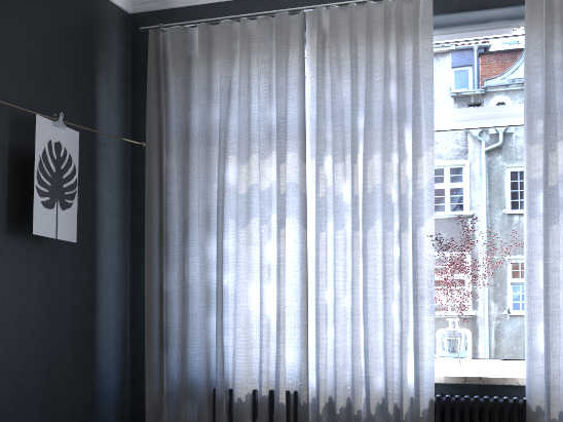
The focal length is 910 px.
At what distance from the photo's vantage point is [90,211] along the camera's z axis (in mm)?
4934

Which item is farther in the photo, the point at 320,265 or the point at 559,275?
the point at 320,265

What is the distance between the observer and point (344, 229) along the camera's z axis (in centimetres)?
478

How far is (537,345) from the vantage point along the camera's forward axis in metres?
4.44

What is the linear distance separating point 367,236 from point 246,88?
1.07 m

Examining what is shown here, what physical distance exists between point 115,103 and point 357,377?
82.5 inches

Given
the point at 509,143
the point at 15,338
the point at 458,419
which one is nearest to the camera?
the point at 15,338

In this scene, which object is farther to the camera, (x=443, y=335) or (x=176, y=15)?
(x=176, y=15)

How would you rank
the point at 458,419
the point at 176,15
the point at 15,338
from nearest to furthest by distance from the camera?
the point at 15,338
the point at 458,419
the point at 176,15

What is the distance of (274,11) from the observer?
16.5ft

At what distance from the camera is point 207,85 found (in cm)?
511

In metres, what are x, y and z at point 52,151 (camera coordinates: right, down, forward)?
(-1.11, -0.29, 4.38)

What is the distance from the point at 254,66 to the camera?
508cm

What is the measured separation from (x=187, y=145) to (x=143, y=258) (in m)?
0.73

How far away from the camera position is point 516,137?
498 cm

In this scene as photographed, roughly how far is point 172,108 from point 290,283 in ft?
4.02

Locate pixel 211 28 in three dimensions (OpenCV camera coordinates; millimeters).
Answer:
(-397, -1018, 5179)

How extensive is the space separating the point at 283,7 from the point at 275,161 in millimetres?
894

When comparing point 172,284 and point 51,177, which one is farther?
point 172,284

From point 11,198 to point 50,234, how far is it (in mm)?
256

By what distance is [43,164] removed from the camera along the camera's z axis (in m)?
4.30

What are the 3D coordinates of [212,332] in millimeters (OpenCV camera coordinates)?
(-382, 669, 4988)

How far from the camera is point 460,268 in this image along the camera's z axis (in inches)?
182
